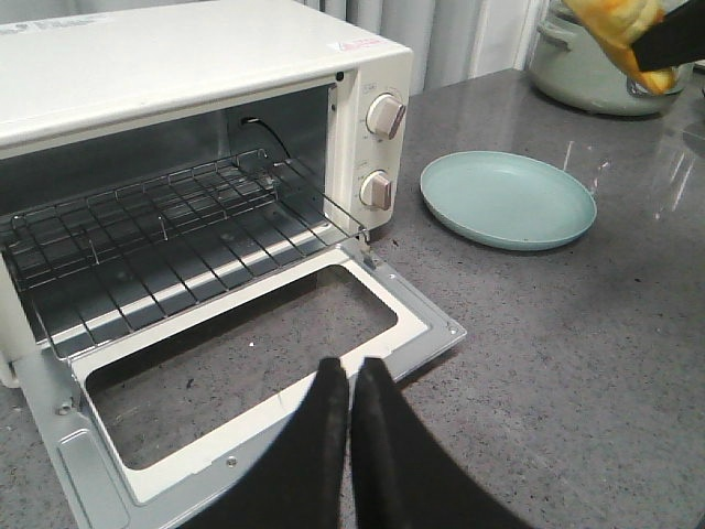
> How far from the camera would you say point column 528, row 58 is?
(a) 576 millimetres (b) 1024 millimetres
(b)
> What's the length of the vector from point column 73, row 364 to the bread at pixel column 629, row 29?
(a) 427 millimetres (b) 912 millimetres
(a)
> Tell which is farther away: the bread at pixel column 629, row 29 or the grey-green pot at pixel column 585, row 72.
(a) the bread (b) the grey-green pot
(b)
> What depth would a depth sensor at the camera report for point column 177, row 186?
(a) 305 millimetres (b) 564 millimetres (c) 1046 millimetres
(b)
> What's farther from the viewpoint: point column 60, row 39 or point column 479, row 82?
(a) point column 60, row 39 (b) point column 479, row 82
(b)
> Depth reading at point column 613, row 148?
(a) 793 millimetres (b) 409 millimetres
(a)
